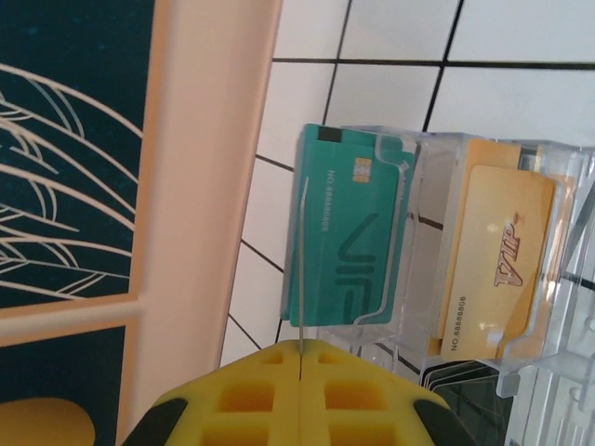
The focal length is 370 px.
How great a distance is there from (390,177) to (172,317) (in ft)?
1.198

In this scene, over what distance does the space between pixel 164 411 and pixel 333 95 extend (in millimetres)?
291

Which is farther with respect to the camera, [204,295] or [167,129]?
[204,295]

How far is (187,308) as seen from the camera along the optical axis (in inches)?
17.99

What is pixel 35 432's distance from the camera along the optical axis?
0.400 m

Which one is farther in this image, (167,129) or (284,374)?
(167,129)

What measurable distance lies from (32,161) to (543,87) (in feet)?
1.239

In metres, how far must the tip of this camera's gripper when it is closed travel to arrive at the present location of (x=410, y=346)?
0.092

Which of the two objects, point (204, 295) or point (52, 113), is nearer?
point (52, 113)

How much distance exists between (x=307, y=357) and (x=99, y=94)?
13.19 inches

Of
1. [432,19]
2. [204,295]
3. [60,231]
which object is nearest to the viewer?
[432,19]

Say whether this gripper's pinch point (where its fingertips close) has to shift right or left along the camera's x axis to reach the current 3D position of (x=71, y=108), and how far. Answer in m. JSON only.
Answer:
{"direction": "left", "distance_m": 0.197}

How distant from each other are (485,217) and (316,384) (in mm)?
118

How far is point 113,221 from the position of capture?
1.217 feet

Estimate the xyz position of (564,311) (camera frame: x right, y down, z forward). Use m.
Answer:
(0.135, 0.044, 0.183)

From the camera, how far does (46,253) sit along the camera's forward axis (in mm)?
346

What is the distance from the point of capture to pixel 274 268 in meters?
0.381

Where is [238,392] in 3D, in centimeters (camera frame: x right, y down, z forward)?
(-1.1, 3.3, 7.2)

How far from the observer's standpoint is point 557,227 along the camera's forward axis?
0.602 ft

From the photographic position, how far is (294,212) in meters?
0.162

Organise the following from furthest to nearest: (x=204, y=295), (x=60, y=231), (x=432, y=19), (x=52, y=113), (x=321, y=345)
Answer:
(x=204, y=295)
(x=60, y=231)
(x=52, y=113)
(x=432, y=19)
(x=321, y=345)

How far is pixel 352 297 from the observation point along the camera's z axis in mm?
176

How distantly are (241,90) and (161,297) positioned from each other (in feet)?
0.832

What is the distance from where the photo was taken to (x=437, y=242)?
0.237m

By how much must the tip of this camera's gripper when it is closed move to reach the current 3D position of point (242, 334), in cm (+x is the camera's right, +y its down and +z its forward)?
(-6.5, 9.5, 34.1)

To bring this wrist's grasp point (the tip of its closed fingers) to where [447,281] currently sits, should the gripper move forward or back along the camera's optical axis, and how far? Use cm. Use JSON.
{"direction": "forward", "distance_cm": 6.1}

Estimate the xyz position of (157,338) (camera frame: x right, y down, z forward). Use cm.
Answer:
(-16.9, 13.9, 44.8)
